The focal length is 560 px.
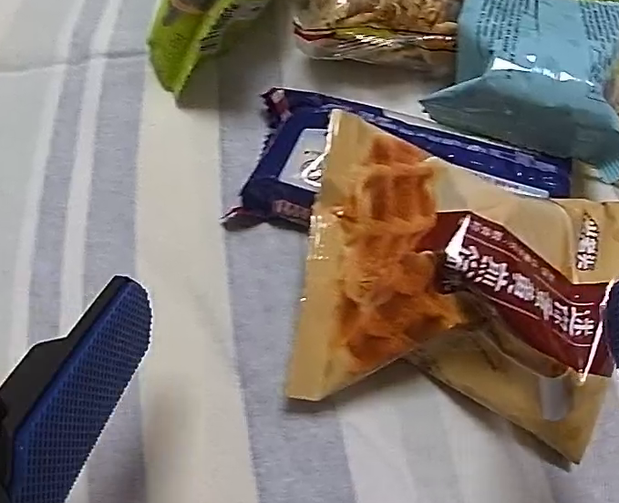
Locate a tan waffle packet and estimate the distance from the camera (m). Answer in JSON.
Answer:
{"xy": [453, 293], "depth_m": 0.141}

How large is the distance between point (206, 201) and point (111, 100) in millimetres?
64

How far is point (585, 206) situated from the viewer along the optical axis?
0.15 metres

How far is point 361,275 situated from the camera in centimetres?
14.7

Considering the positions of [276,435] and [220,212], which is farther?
[220,212]

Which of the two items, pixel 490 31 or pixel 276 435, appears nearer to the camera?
pixel 276 435

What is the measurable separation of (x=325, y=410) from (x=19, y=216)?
4.97 inches

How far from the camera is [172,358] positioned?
0.552 ft

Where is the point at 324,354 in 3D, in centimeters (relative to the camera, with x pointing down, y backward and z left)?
(2.8, -14.9, -0.4)

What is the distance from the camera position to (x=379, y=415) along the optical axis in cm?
16.1

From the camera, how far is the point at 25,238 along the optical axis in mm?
184

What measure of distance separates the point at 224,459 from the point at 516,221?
106 millimetres

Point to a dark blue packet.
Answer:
(479, 158)

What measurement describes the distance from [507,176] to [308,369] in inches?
3.64

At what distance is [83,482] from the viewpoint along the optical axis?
148 millimetres

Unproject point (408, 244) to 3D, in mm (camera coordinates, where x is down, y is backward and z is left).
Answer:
(-2, -144, -25)

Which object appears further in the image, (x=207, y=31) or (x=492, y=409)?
(x=207, y=31)

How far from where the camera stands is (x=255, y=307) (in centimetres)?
17.7

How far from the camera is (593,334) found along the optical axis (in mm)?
137
